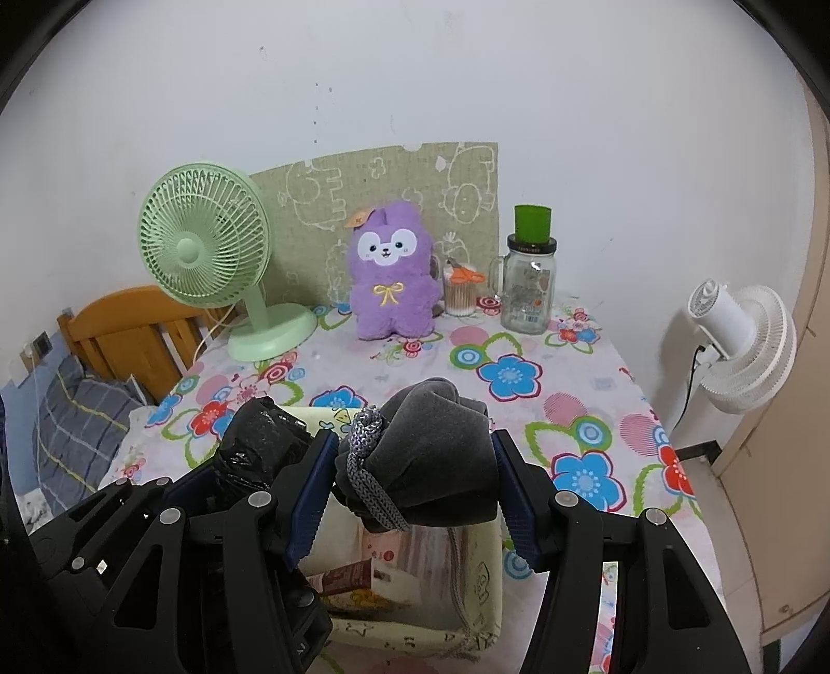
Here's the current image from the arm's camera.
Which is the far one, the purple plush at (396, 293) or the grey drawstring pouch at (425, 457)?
the purple plush
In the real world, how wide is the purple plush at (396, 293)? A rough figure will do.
approx. 12 cm
